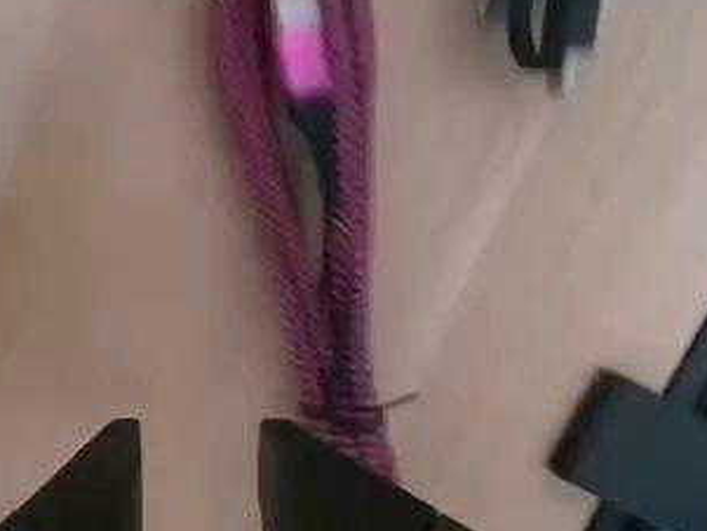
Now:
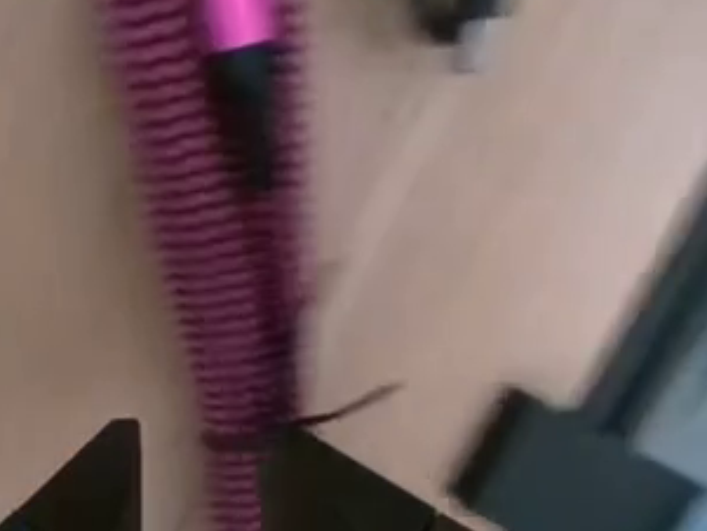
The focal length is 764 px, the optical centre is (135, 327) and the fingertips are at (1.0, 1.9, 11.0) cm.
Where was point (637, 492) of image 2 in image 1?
out of view
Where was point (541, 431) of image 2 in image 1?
[629, 412]
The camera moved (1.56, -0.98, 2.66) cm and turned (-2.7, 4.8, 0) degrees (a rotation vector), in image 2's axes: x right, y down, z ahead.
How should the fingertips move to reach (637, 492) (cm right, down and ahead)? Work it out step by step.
Match in image 1: out of view, so can't triangulate
Depth by eye ≈ 15.9 cm
Right of the camera ≈ 10.6 cm
Down from the camera ≈ 3.5 cm
Offset = (right, down, depth) - fingertips = (10.6, 3.5, 15.9) - (1.0, 1.9, 11.0) = (9.6, 1.6, 4.9) cm
Between the fingers? no
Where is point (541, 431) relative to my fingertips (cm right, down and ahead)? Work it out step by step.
Match in image 1: (629, 412)
Lens distortion: small
Without the rotation = (629, 412) rotated by (2.7, -4.8, 0) degrees = (541, 372)
Parallax in y = 372 - 431 = -59 px
Pixels from centre = 372 - 327 = 45 px
Depth = (focal length × move down - pixels from centre × move ahead) / parallax = (764 × (-0.98) - 45 × 2.66) / (-59) = (-748.72 - 119.7) / (-59) = -868.42 / (-59) = 14.7 cm
Right of the camera = (x - centre x) × depth / focal length = (541 - 135) × 14.7 / 764 = 7.8 cm
Down from the camera = (y - centre y) × depth / focal length = (431 - 327) × 14.7 / 764 = 2.0 cm
Offset = (right, down, depth) - fingertips = (7.8, 2.0, 14.7) - (1.0, 1.9, 11.0) = (6.8, 0.1, 3.7) cm
Between the fingers? no
